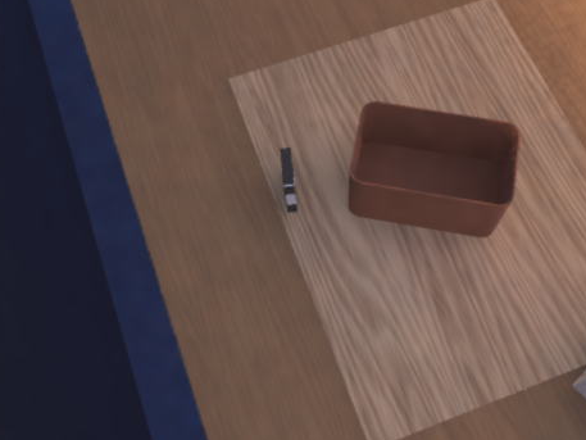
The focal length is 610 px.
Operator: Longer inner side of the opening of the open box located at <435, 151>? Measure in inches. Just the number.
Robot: 5.8
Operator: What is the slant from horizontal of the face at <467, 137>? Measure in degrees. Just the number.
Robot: 90
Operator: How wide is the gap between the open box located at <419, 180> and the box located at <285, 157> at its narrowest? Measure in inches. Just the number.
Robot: 2.0
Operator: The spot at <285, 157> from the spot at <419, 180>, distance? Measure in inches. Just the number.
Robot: 5.7
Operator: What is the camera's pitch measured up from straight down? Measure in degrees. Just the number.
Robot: 25
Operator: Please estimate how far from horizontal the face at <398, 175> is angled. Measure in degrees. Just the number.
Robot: 0
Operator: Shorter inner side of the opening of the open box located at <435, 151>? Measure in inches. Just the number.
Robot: 3.4
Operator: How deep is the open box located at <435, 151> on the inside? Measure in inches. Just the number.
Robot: 2.7
